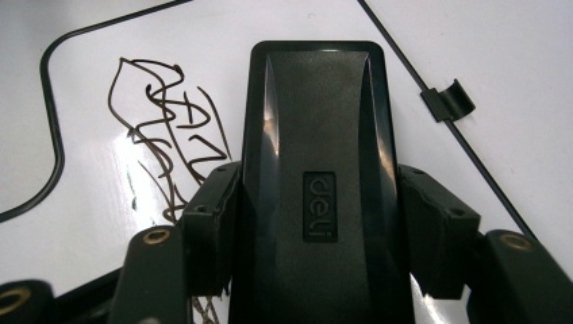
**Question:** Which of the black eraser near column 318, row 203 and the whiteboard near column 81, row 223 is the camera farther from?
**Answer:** the whiteboard

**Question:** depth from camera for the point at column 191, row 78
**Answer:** 13.8 centimeters

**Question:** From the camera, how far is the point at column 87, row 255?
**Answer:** 10.9 centimeters

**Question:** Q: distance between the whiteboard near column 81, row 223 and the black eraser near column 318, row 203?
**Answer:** 9.6 centimeters

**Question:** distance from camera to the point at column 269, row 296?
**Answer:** 7.0 centimeters

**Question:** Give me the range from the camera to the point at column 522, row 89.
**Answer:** 14.3 centimeters

